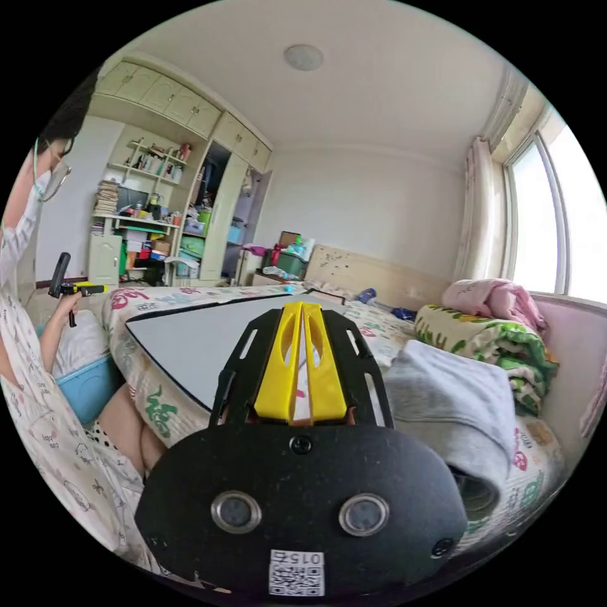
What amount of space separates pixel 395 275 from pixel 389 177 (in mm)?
2062

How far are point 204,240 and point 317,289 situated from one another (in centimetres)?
274.7

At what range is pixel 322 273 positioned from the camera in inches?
140.82

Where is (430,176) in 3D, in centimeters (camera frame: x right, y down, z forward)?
(256.4, -261.2, 246.5)

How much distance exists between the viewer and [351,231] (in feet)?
10.931

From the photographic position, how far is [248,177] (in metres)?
3.754

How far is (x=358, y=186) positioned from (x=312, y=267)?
2035mm

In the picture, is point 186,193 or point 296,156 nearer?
point 186,193

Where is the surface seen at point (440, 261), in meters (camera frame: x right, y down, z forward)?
(2.488, -0.814, 2.629)

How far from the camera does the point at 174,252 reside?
9.478 feet

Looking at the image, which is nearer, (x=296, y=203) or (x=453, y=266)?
(x=453, y=266)

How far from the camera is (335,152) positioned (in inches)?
126.38

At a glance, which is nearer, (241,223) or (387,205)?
(387,205)

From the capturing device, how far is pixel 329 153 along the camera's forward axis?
3272 mm

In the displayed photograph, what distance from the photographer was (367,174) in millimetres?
3010

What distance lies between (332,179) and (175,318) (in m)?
4.056

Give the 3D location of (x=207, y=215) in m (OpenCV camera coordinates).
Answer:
(-2.123, -1.995, 3.282)

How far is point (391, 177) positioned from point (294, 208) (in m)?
2.250

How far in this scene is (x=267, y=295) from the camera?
75.16 inches

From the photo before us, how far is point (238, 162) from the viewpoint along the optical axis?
3.203m

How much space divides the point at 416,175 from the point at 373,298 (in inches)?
108.31
